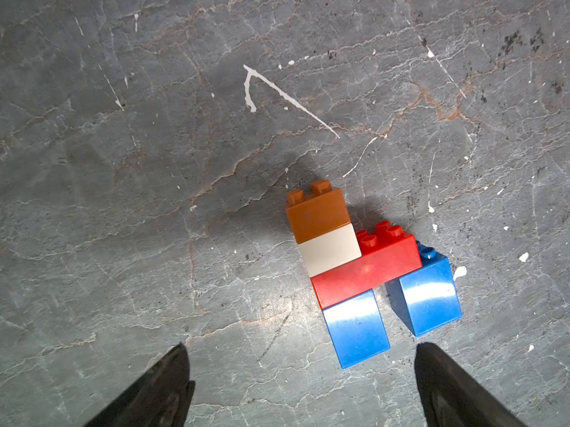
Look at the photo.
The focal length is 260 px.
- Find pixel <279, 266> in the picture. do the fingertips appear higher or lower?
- Lower.
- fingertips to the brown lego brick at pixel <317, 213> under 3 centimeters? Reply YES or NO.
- NO.
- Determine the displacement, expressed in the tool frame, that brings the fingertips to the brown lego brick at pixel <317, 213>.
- 0.6 centimeters right, then 3.0 centimeters up, then 6.1 centimeters forward.
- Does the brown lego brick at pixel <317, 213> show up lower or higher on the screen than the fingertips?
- Higher.
